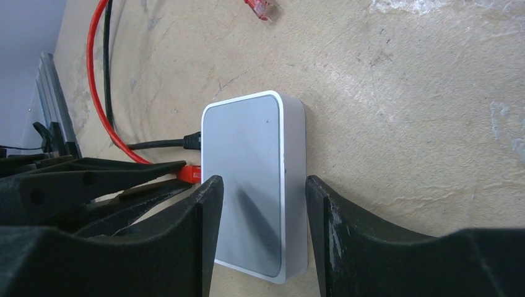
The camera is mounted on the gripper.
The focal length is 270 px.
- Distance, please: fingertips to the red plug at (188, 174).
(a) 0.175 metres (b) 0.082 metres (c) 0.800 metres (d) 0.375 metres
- b
